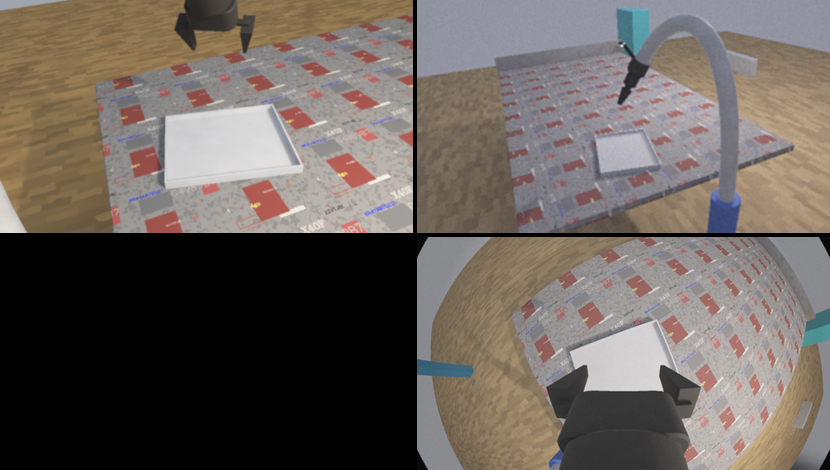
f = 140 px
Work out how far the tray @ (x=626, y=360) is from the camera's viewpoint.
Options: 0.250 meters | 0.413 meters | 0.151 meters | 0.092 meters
0.413 meters
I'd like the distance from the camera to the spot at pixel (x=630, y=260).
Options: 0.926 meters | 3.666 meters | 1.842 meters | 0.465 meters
0.465 meters
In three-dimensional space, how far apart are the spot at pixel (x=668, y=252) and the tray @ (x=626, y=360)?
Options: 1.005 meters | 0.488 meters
0.488 meters
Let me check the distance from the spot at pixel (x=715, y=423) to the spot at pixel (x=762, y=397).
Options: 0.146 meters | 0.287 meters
0.287 meters
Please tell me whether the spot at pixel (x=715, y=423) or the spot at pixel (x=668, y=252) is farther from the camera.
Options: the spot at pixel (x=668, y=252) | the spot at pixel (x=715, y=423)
the spot at pixel (x=668, y=252)
